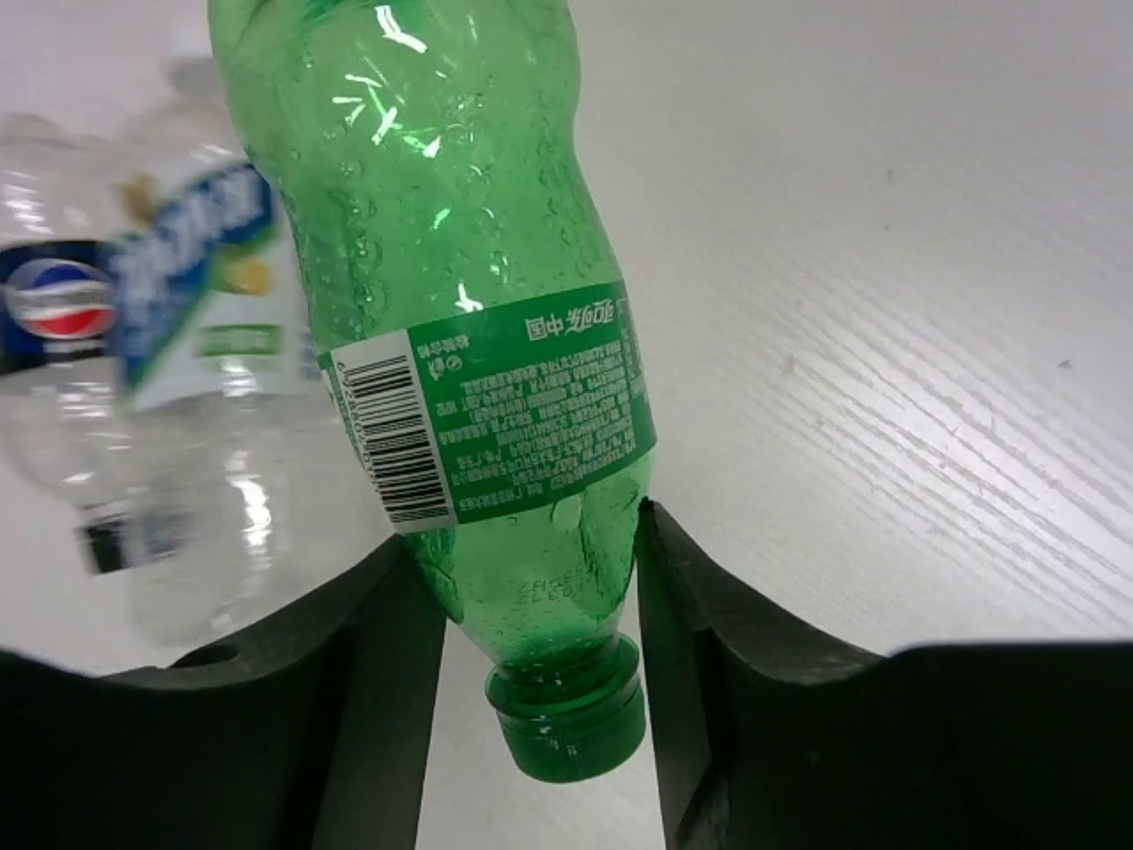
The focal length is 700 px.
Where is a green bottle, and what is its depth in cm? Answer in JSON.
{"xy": [408, 124], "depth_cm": 9.6}
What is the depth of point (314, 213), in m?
0.101
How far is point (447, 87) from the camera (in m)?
0.096
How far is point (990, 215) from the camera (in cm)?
20.6
